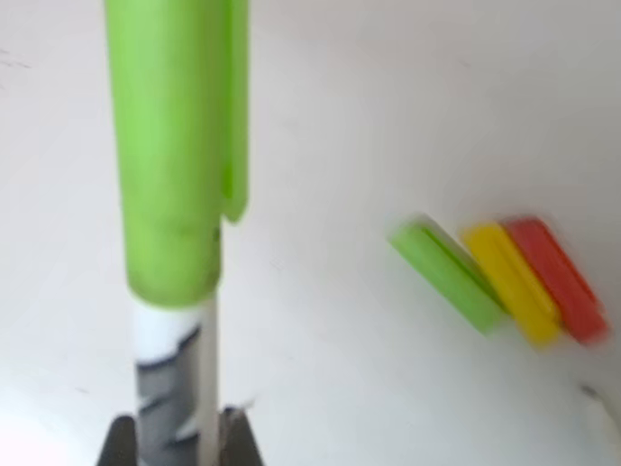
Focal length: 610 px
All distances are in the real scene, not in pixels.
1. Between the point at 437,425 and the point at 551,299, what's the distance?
5.5cm.
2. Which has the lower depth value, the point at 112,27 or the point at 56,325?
The point at 112,27.
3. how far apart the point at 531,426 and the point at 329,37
14.8cm.
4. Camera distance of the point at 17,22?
26.6cm.
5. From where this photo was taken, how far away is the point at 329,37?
25.6cm.
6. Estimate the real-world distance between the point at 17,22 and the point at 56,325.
13.8cm.
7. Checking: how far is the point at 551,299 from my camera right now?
23.1cm.
